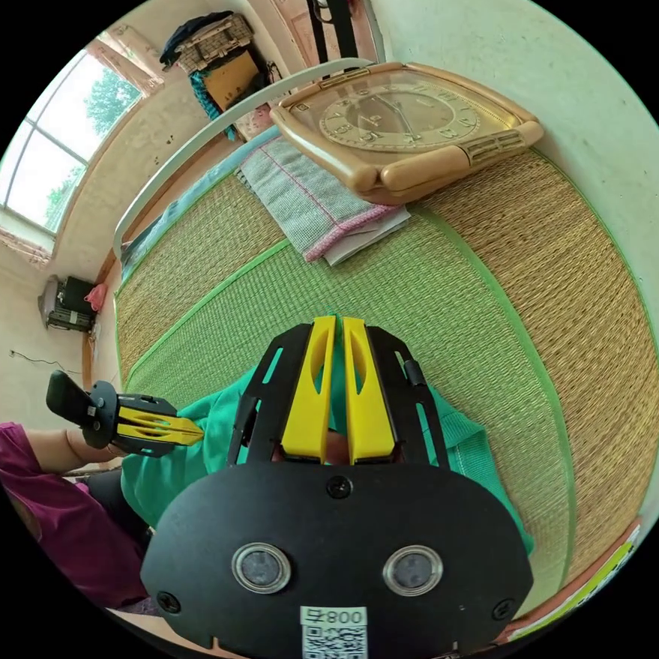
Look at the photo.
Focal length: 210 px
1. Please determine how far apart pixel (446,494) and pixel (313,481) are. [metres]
0.036m.
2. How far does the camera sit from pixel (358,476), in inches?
1.8in.
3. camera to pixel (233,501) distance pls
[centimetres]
4.0cm.
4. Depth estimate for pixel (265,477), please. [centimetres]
4.6cm.
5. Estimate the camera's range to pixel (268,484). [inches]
1.8in.
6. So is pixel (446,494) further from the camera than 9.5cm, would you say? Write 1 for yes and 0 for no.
0
